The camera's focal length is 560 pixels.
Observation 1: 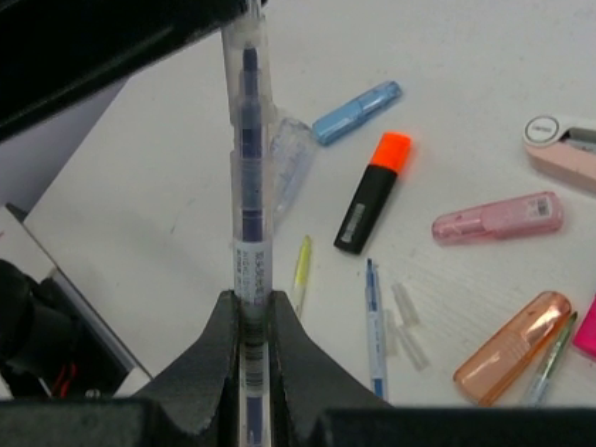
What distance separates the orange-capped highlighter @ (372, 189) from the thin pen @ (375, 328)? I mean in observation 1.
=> 11.0 cm
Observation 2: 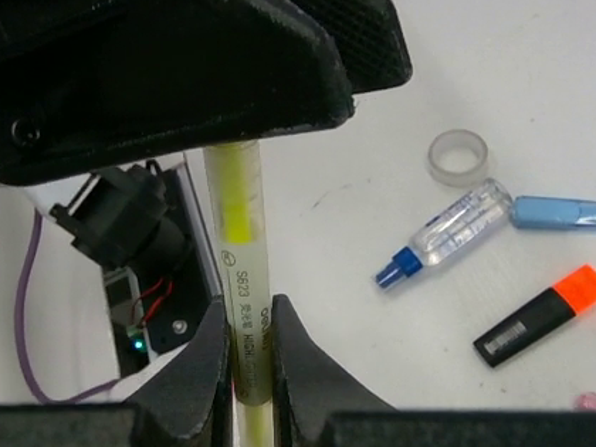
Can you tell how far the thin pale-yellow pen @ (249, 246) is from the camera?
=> 10.6 cm
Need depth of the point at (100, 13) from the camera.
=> 8.1 cm
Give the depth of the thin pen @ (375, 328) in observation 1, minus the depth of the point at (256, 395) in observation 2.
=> 27.8 cm
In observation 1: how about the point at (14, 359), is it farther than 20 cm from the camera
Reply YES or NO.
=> YES
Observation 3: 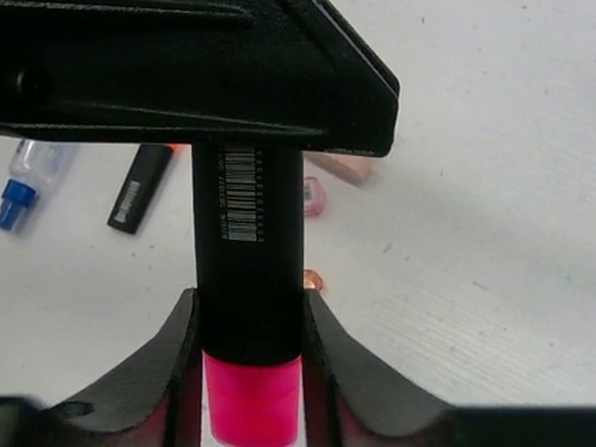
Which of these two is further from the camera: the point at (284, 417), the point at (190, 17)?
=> The point at (284, 417)
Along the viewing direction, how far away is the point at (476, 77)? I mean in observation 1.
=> 46.4 cm
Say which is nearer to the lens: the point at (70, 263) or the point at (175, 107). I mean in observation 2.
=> The point at (175, 107)
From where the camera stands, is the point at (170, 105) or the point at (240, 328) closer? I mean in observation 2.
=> The point at (170, 105)
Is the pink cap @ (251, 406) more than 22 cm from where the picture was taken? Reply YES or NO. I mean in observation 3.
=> NO
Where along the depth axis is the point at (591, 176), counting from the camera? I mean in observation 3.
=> 37.3 cm
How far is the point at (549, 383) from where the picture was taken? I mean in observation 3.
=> 33.5 cm
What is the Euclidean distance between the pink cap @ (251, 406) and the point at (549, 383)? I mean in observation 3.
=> 25.0 cm
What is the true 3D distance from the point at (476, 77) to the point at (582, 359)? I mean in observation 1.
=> 23.8 cm
